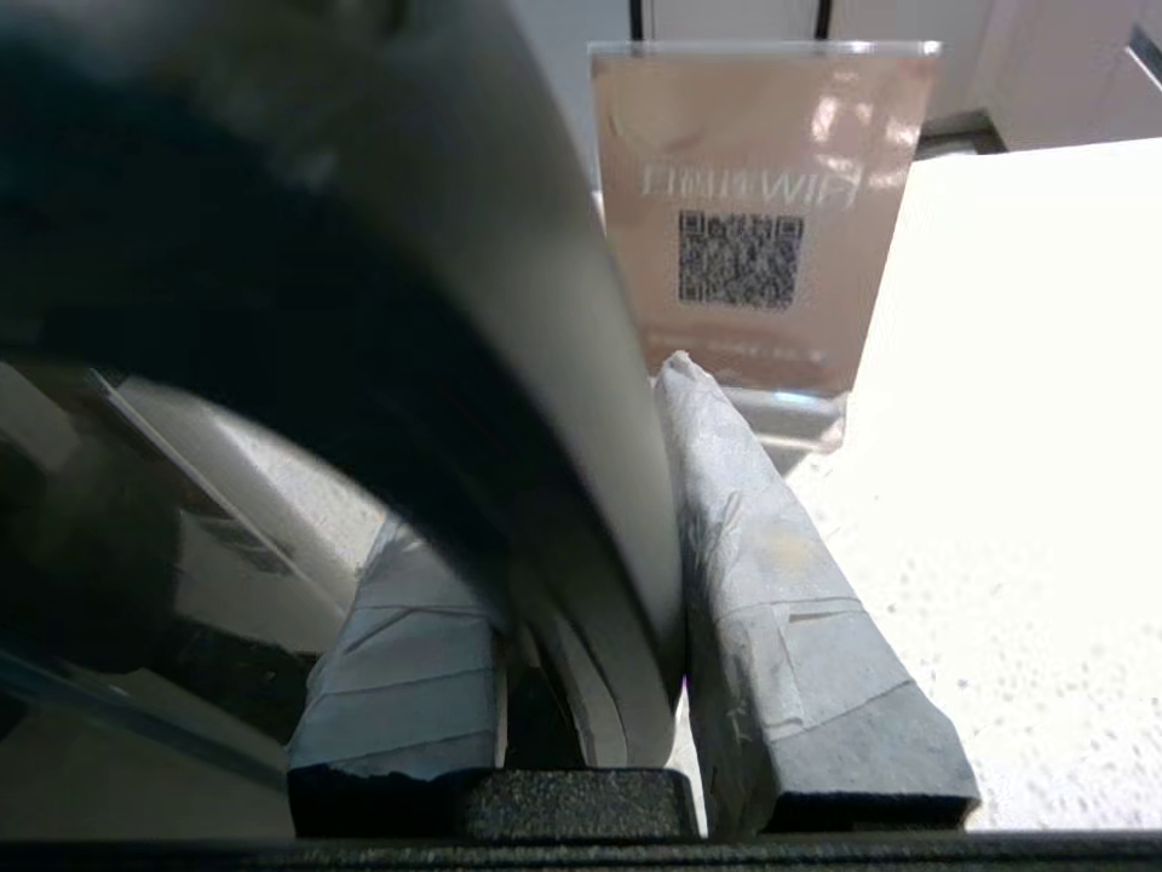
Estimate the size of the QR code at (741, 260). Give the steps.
Real size ~ 4.3 cm
Endpoints: (679, 257), (798, 263)
Size in the image = sqrt((798 - 679)**2 + (263 - 257)**2) = 119 px
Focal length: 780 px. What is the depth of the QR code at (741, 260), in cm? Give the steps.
Distance = focal length * real size / size in the image = 780 * 4.3 / 119 = 28.2 cm
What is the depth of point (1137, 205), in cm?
38.5
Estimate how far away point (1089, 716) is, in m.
0.246
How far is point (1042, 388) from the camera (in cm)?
32.7
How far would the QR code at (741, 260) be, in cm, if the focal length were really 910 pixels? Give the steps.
Distance = focal length * real size / size in the image = 910 * 4.3 / 119 = 32.9 cm
